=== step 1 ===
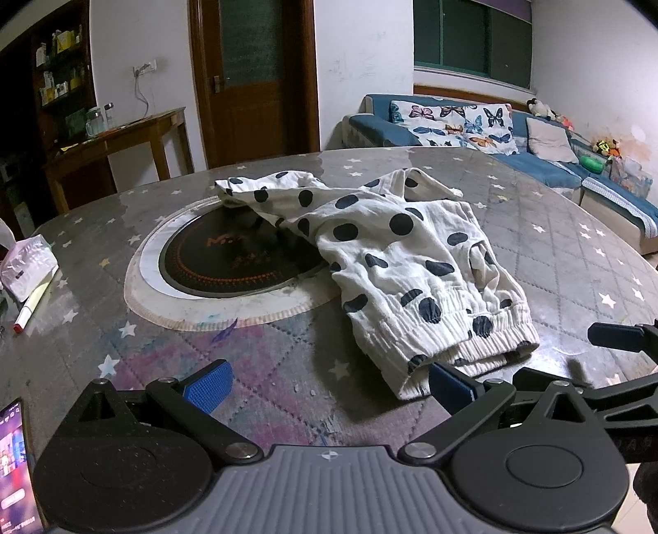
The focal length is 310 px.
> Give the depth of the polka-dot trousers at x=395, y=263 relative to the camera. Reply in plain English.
Depth: 22.9cm.
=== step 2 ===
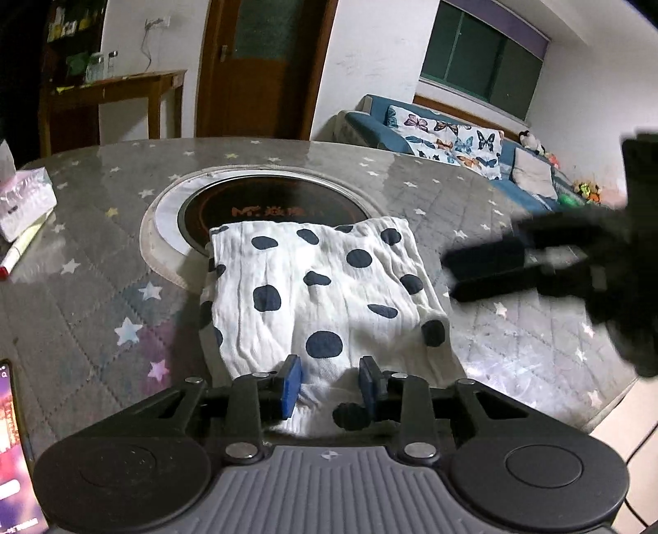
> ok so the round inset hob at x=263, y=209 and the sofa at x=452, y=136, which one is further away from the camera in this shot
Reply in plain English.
The sofa is more distant.
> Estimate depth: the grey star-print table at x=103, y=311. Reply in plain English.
The depth is 18.5cm.
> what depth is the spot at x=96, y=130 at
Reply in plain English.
The spot at x=96, y=130 sits about 151.0cm away.
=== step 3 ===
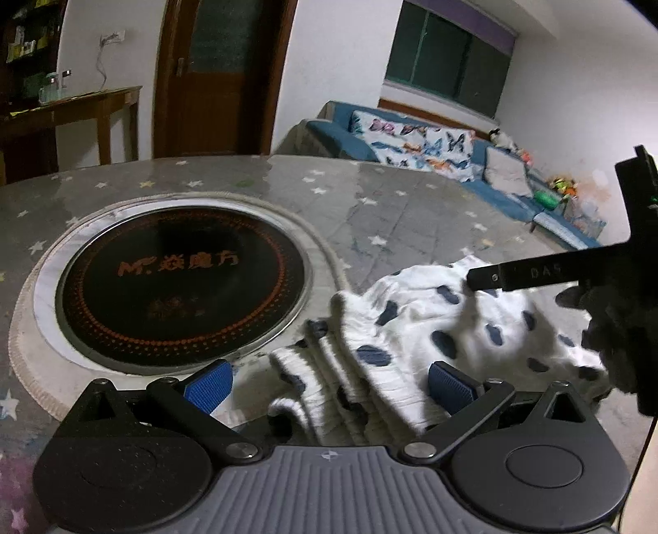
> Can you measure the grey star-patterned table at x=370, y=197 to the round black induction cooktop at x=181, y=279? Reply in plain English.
Estimated: 29.9cm.
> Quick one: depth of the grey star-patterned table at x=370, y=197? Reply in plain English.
I'd estimate 42.7cm.
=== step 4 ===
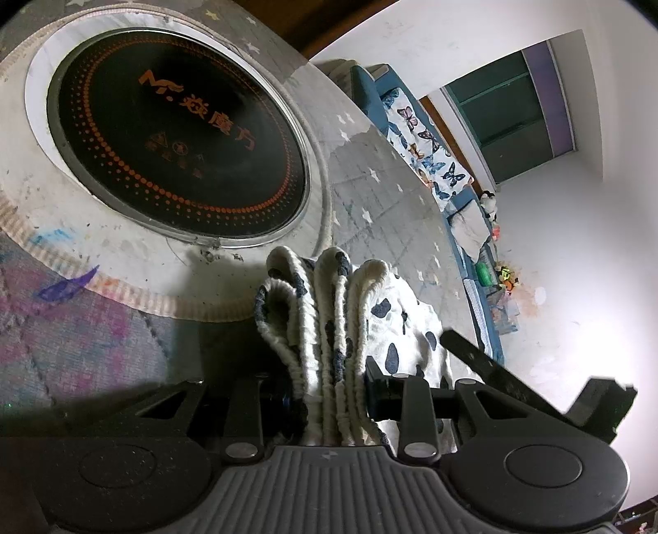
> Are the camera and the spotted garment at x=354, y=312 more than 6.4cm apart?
yes
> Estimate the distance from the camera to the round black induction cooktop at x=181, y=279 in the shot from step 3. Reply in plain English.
21.9cm.
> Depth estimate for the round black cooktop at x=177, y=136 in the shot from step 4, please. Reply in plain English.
Maybe 15.4cm.
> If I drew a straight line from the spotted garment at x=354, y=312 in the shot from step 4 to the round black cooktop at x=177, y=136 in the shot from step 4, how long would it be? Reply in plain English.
Best guess: 15.0cm.
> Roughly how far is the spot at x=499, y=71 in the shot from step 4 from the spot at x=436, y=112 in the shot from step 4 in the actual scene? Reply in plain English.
Around 97.7cm, point to point.
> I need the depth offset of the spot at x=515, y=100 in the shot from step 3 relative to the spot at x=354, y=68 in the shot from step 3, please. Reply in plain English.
Roughly 87.2cm farther from the camera.
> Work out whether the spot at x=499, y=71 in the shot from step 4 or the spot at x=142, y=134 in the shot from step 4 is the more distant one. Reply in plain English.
the spot at x=499, y=71 in the shot from step 4
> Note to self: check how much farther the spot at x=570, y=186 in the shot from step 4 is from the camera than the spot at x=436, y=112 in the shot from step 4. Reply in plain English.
Around 40.9cm, I think.
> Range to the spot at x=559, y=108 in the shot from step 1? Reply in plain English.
I'd say 223.3cm.
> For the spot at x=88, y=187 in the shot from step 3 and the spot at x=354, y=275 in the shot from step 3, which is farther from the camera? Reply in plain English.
The spot at x=88, y=187 in the shot from step 3 lies farther out.
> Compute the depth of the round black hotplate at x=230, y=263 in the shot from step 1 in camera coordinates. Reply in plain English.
About 30.6cm.
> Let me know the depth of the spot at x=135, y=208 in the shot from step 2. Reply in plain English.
29.9cm or so.
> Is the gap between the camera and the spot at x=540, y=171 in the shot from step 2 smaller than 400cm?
yes
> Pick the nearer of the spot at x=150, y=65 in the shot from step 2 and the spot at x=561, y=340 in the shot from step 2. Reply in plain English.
The spot at x=561, y=340 in the shot from step 2 is closer.
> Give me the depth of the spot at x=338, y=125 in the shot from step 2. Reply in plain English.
Approximately 196.2cm.
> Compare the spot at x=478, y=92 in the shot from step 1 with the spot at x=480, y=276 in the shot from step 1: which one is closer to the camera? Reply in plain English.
Closer: the spot at x=480, y=276 in the shot from step 1
